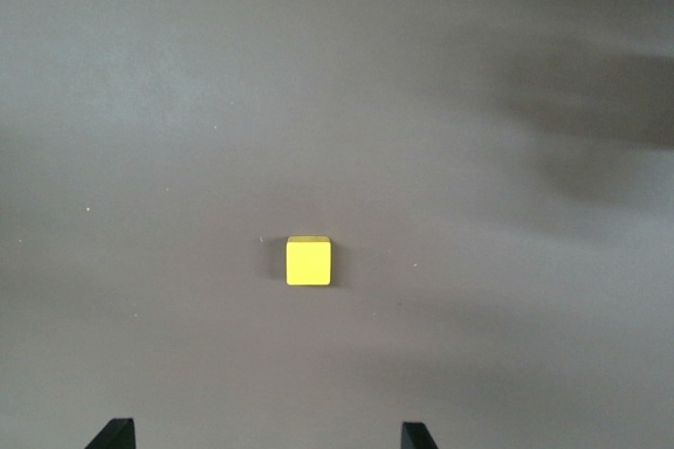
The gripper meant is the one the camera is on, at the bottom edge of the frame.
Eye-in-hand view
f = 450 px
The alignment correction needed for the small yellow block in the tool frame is 2.1 cm to the right and 3.7 cm up.
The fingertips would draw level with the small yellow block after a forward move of 35.5 cm.
